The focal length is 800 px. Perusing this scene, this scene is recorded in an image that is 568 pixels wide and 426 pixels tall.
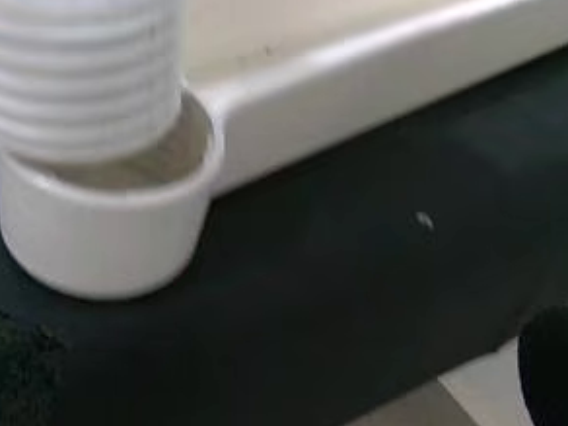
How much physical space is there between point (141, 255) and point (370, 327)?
0.10m

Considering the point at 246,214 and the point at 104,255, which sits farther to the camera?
the point at 246,214

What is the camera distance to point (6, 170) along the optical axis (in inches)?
7.01

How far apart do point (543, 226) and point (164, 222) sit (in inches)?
6.34

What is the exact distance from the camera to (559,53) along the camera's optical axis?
12.71 inches

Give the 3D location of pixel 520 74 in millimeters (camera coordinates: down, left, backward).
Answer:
(-51, -87, -304)

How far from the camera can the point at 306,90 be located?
0.23 meters

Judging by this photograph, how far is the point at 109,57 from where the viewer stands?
152 mm

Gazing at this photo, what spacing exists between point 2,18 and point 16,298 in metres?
0.07

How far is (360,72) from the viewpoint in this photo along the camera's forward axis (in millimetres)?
242

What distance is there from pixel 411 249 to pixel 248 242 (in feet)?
0.20

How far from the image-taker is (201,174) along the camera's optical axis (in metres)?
0.19

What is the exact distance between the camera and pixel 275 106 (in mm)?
222

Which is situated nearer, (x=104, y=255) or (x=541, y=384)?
(x=541, y=384)

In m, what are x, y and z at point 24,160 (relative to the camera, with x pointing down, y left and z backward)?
(-0.012, 0.059, -0.176)

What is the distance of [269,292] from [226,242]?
0.065 feet

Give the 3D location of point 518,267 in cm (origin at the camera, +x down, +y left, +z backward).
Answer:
(2.1, -8.6, -29.6)

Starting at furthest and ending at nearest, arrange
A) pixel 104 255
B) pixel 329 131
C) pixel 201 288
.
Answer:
pixel 329 131 → pixel 201 288 → pixel 104 255

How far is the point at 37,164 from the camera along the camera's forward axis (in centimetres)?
18.1

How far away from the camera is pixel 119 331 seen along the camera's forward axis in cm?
19.7

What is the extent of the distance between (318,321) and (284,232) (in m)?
0.03

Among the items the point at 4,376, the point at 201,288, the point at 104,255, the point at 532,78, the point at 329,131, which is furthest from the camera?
the point at 532,78

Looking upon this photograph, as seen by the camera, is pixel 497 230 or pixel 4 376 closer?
pixel 4 376
